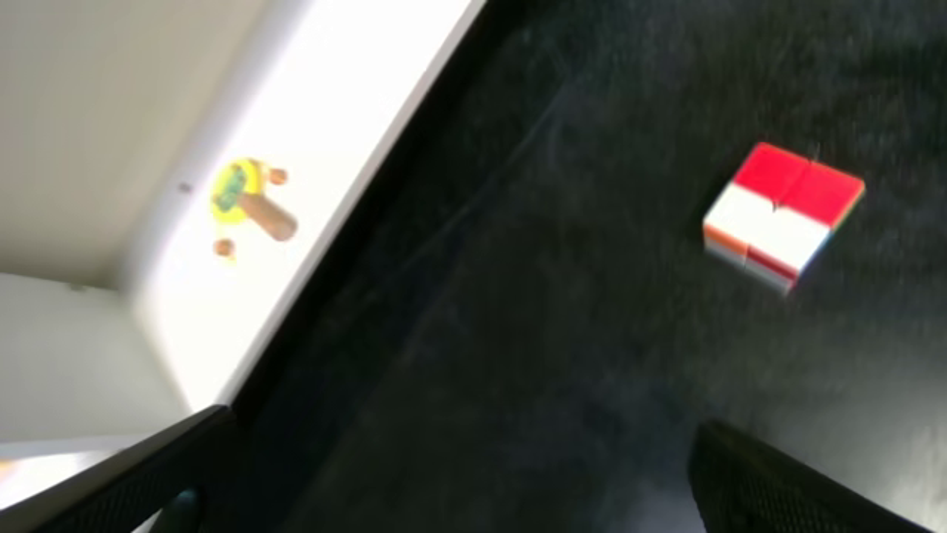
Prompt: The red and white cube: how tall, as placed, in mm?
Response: 52

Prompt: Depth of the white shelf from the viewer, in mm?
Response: 348

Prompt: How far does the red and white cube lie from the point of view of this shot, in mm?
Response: 232

